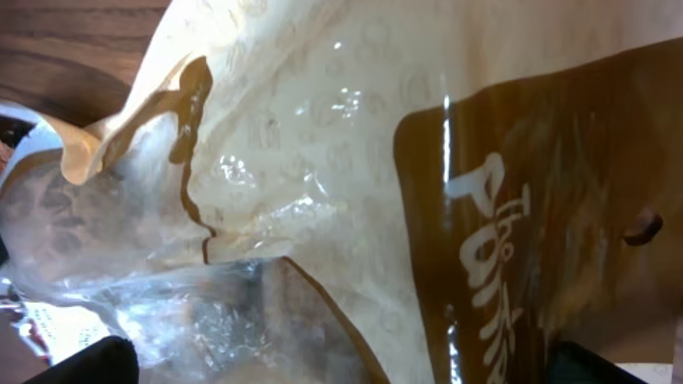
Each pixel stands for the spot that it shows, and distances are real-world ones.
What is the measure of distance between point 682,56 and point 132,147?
4.47 inches

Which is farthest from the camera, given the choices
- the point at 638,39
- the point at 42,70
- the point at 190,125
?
the point at 42,70

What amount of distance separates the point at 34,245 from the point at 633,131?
0.149 metres

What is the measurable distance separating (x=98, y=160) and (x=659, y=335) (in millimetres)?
137

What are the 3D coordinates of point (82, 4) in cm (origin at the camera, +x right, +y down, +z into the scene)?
(-7.4, -5.3, 12.9)

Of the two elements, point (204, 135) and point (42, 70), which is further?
point (42, 70)

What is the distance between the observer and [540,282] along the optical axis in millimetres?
80

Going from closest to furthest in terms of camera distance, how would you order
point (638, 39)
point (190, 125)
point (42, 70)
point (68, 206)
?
point (638, 39)
point (190, 125)
point (68, 206)
point (42, 70)

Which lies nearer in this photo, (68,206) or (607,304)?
(607,304)

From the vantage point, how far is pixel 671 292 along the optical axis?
92 millimetres

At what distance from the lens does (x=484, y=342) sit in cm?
7.1

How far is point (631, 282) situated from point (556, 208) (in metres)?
0.029

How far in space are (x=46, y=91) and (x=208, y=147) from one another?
0.291 feet

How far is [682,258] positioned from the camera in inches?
3.52

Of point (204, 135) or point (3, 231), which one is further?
point (3, 231)

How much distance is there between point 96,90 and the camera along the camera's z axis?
139mm

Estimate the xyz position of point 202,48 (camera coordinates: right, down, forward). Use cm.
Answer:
(-2.9, -3.0, 9.4)

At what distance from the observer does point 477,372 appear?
0.071m

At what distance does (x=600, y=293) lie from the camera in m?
0.090

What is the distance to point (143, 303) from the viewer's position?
0.386 ft

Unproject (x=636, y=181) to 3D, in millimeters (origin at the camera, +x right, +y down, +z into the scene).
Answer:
(55, -2, 84)

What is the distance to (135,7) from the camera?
0.399ft
